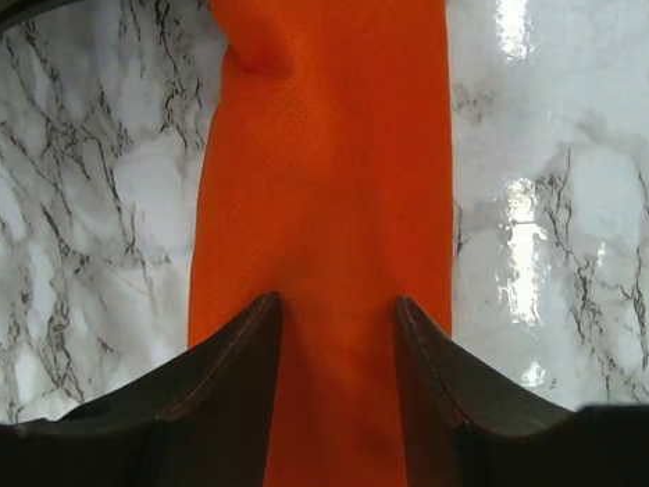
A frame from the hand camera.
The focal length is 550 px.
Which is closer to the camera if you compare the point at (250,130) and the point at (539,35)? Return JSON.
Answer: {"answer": "point at (250,130)"}
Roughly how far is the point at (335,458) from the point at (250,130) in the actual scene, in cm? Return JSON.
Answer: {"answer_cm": 9.4}
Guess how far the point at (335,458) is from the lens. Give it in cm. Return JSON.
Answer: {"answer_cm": 15.4}
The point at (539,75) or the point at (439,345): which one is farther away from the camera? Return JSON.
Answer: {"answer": "point at (539,75)"}
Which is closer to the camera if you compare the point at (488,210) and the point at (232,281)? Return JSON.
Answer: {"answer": "point at (232,281)"}
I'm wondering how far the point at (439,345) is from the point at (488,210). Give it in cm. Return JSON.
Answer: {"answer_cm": 10.8}
